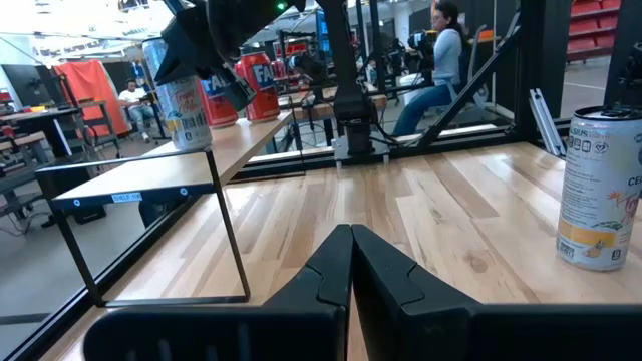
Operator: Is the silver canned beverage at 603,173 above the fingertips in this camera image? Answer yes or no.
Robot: yes
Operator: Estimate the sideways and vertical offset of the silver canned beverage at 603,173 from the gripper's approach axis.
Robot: 23.9 centimetres to the right and 3.5 centimetres down
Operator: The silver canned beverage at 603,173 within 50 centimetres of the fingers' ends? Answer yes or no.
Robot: yes
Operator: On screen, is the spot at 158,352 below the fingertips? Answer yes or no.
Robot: yes
